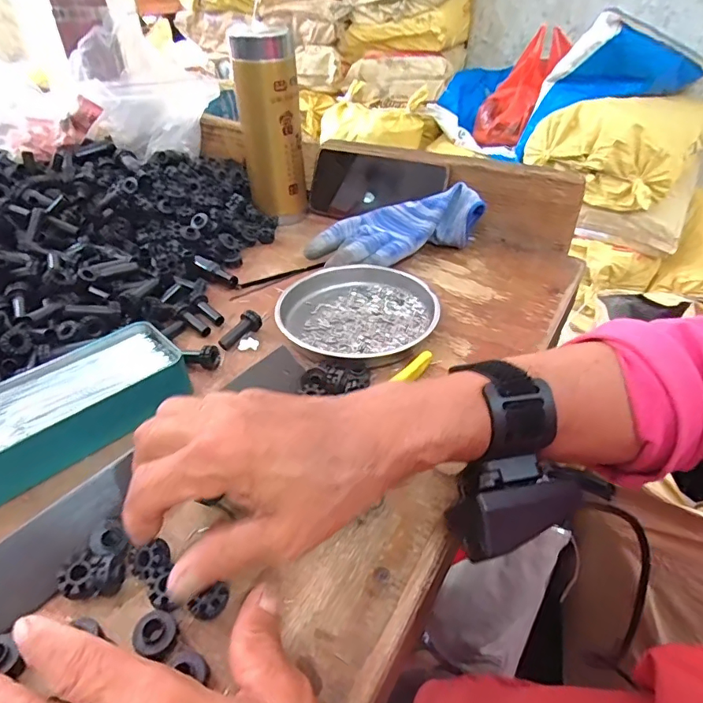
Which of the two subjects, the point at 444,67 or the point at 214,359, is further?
the point at 444,67

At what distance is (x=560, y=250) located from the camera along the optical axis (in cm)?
50.4

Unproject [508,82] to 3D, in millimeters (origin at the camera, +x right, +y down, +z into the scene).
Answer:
(516, -883, 1617)

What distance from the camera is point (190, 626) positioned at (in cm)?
23.5

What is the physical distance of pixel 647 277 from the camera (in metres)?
1.52

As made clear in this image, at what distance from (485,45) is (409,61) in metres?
0.37

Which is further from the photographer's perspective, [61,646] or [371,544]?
[371,544]

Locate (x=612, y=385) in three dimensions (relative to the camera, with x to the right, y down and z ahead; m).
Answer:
(0.133, 0.017, 0.251)

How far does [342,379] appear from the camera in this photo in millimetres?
337

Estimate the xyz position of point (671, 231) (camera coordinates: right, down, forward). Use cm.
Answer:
(92.1, -34.6, 142.1)

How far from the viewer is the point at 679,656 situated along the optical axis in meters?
0.35

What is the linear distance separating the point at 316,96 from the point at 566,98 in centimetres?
90.2

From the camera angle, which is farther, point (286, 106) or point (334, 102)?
point (334, 102)

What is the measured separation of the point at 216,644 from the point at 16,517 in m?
0.14

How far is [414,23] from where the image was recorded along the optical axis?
5.268 feet

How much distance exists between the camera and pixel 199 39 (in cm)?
211.3

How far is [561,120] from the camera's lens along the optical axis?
137.9 centimetres

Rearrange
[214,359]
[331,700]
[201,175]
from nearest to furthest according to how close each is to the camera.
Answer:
[331,700] < [214,359] < [201,175]

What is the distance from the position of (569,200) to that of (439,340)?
20.9 cm

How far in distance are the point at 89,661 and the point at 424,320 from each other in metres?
0.31

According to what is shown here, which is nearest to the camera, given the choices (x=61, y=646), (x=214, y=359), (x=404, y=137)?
(x=61, y=646)

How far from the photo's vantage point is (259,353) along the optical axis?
392 mm

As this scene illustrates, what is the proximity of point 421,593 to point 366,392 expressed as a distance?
4.05 inches
